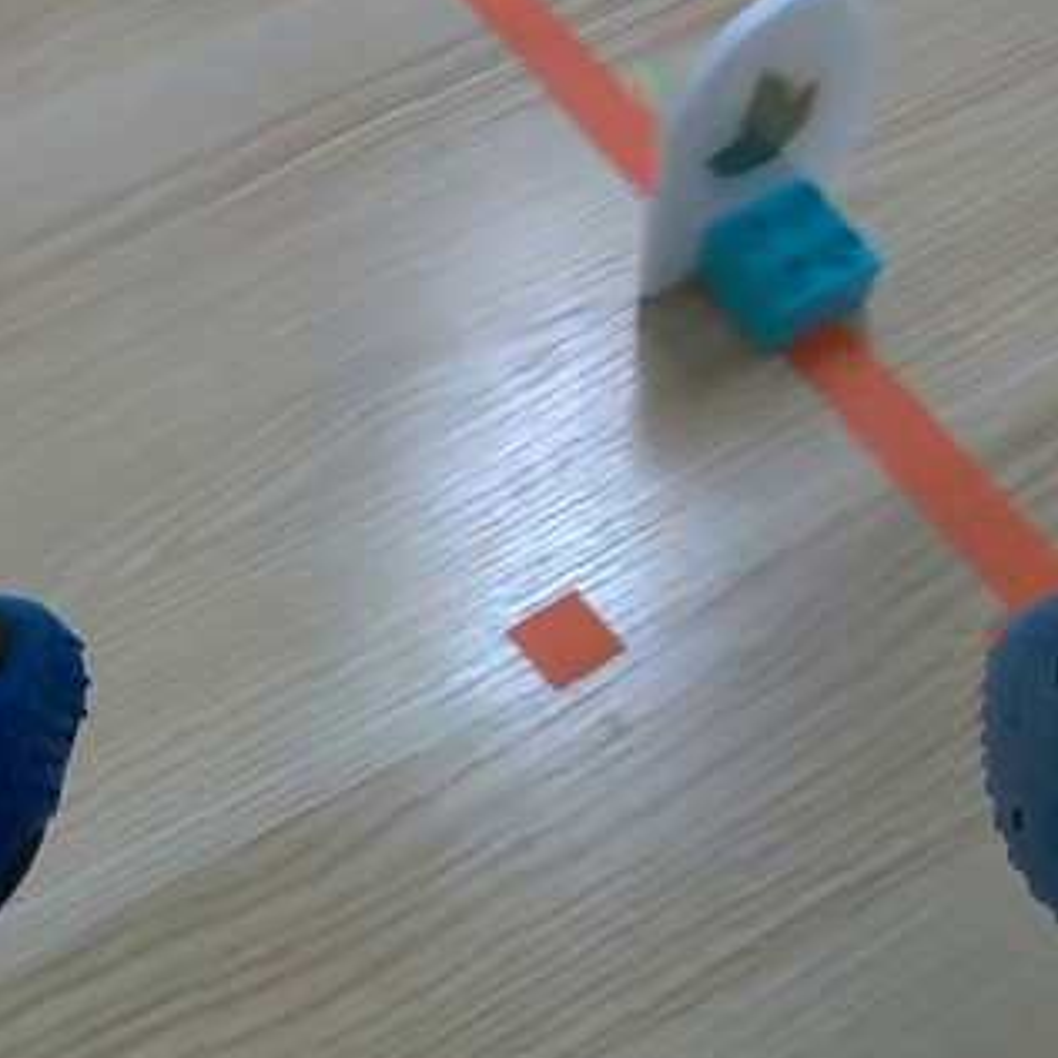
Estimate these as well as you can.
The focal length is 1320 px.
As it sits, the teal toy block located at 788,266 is 2 centimeters tall.
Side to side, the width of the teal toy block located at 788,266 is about 4 centimeters.
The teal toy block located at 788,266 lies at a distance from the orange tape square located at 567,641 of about 11 centimeters.
